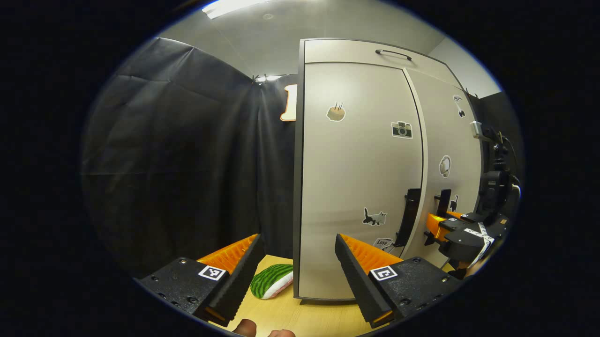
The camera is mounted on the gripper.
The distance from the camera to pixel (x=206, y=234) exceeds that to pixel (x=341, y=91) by 19 centimeters.
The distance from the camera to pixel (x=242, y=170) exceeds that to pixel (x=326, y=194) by 39 centimeters.
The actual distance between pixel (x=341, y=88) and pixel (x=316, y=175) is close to 21 centimeters.
